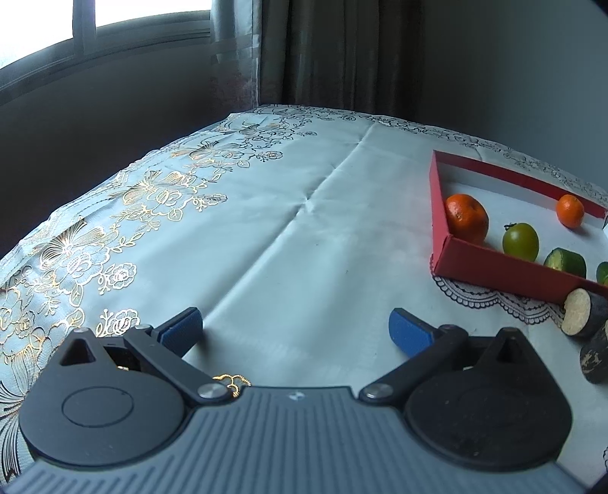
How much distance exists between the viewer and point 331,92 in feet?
2.505

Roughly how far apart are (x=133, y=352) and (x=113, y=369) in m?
0.017

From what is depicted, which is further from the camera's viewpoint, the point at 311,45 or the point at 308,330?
the point at 311,45

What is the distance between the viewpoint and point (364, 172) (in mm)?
314

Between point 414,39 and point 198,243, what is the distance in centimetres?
127.6

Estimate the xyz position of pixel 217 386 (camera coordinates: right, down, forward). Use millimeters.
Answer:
(-20, 37, 64)

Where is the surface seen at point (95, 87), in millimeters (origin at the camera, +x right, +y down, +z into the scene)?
(-509, -391, 507)

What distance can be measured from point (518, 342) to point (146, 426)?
113mm

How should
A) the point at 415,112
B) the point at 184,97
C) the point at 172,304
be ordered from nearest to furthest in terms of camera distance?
the point at 172,304 < the point at 184,97 < the point at 415,112

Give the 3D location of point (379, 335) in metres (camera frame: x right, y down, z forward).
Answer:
(0.047, 0.053, 0.148)

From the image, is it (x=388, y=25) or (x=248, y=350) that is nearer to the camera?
(x=248, y=350)

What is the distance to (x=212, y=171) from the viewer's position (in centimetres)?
31.7

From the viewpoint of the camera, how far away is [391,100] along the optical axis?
103.1cm

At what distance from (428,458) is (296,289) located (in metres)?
0.141

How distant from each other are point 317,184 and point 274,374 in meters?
0.202

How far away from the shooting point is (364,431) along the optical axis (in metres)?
0.048

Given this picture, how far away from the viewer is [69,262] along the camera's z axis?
186 millimetres

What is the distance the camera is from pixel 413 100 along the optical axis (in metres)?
1.107

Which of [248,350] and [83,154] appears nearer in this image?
[248,350]

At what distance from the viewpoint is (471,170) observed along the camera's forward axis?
0.942 ft

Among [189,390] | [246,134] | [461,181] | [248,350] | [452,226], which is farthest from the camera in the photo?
[246,134]

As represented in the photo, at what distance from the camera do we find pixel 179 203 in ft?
0.855

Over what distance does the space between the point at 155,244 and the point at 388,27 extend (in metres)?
1.156
